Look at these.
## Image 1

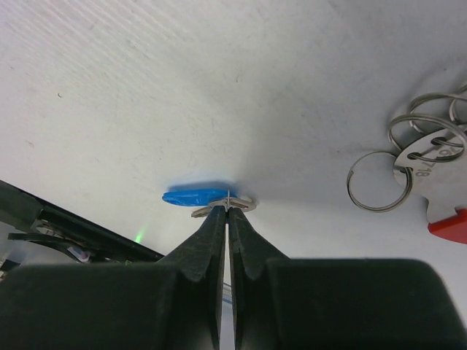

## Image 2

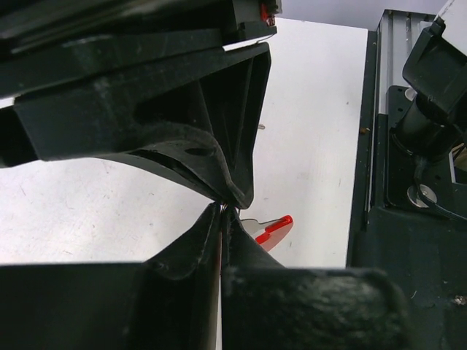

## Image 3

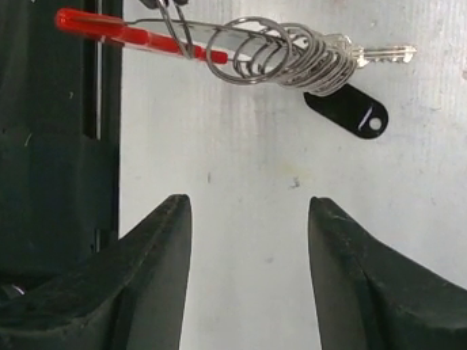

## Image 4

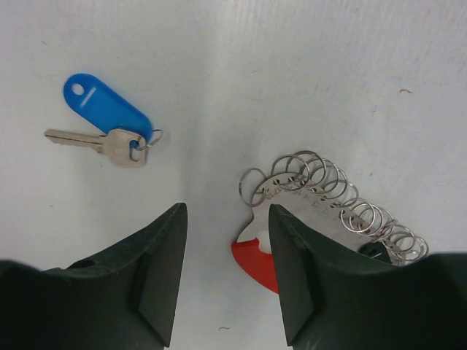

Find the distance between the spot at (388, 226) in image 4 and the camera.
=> 21.3cm.
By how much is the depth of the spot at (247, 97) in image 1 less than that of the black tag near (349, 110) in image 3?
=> 18.2cm.
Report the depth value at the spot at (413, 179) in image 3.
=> 28.0cm.
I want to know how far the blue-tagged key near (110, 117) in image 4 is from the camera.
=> 15.1cm.
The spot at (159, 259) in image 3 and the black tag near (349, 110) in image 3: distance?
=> 20.0cm.
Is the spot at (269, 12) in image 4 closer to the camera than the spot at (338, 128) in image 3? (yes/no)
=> Yes.
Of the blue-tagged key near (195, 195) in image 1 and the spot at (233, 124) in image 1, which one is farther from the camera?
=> The blue-tagged key near (195, 195) in image 1.
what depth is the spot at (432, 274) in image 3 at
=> 9.1cm.
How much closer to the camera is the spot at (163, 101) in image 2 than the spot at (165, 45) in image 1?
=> 2.0cm.
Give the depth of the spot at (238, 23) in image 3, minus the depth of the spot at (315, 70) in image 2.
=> -15.0cm.
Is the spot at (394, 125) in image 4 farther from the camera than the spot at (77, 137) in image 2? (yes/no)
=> Yes.
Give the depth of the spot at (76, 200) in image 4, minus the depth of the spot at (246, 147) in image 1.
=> 5.1cm.
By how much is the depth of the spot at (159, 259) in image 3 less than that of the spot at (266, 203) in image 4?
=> 8.4cm.
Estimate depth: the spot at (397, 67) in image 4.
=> 15.6cm.
